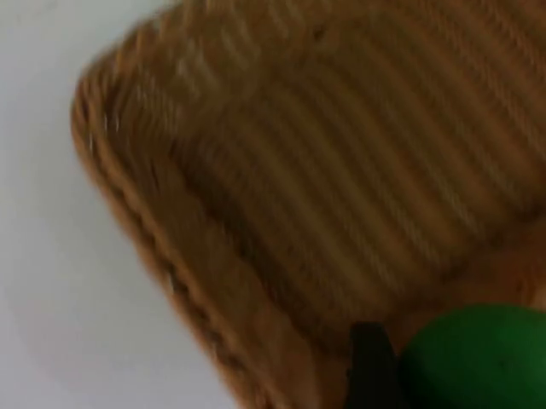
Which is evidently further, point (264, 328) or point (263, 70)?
point (263, 70)

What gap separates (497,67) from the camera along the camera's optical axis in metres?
0.27

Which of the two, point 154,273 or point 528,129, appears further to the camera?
point 528,129

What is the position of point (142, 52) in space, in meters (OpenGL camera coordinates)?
(-0.055, 0.066, -0.215)

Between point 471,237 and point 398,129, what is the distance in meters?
0.06

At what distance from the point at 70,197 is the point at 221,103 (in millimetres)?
92

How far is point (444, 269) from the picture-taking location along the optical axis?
25.1cm

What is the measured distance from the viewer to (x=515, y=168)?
0.848ft

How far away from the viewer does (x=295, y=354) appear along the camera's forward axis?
0.747ft

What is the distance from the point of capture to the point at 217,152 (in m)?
0.26

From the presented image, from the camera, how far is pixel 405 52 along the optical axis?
26.7cm

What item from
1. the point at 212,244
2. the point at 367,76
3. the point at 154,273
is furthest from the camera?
the point at 367,76

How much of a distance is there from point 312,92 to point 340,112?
17 millimetres

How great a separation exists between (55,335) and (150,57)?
145 mm

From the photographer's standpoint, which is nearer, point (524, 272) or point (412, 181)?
point (524, 272)

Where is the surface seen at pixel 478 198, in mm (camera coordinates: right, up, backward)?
(98, 8, -256)

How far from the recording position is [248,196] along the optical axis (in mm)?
256

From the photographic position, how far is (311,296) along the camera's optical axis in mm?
249

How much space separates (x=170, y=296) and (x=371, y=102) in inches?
5.49

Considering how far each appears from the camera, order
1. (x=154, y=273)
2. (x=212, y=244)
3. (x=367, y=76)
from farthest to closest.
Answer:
(x=367, y=76)
(x=212, y=244)
(x=154, y=273)

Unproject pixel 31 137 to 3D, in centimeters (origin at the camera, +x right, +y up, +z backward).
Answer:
(-12.9, 4.0, -27.7)

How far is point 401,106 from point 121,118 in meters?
0.14

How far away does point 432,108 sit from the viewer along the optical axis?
0.26 metres
